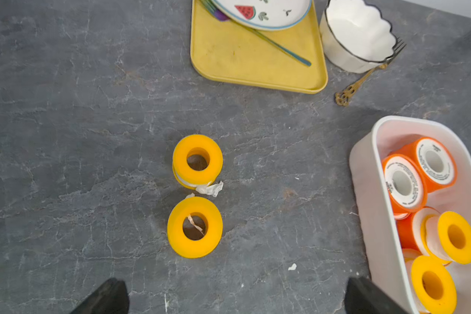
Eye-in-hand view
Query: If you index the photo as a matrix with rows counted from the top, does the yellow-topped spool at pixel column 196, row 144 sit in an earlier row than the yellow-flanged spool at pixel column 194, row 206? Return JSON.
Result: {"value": "yes"}
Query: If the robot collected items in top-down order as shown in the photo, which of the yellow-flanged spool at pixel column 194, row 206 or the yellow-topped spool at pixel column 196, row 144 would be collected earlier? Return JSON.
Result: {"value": "the yellow-topped spool"}
